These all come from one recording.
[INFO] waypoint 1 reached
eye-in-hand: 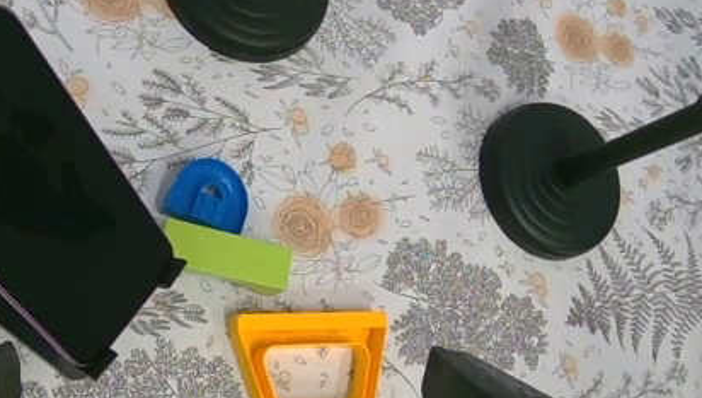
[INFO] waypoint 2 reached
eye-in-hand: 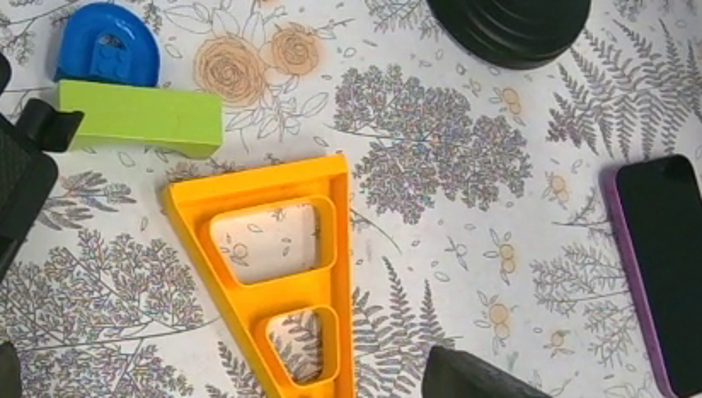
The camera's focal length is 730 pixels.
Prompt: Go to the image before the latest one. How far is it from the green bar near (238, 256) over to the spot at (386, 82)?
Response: 0.178 meters

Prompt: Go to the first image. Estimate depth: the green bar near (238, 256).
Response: 0.401 meters

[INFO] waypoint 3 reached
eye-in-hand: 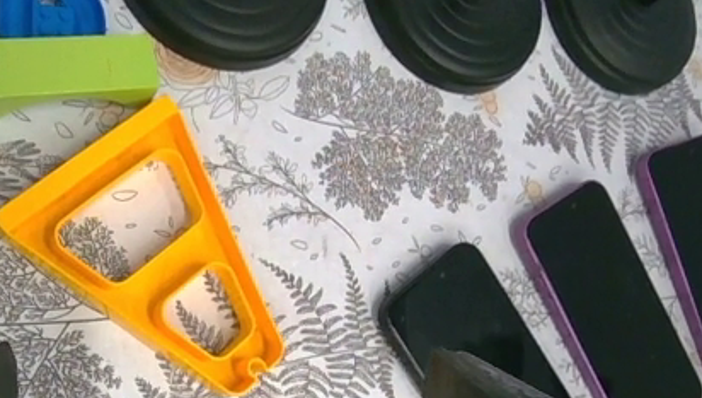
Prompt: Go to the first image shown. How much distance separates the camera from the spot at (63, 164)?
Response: 0.274 meters

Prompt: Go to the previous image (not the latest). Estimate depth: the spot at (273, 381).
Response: 0.334 meters

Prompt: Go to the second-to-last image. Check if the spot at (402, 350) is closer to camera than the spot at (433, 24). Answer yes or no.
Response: yes

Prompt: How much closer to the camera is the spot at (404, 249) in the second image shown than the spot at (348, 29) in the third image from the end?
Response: 0.107 meters

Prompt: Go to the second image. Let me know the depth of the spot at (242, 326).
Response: 0.333 meters

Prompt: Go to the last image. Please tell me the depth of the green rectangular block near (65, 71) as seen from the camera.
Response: 0.294 meters

